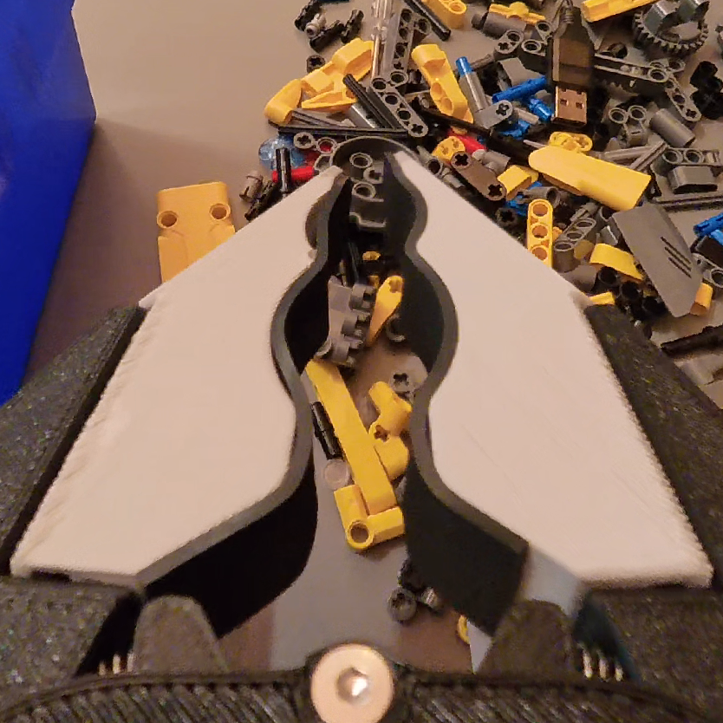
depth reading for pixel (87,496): 7.4 centimetres.
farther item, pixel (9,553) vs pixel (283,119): Pixel (283,119).
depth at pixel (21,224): 18.3 centimetres.
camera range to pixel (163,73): 25.0 centimetres.
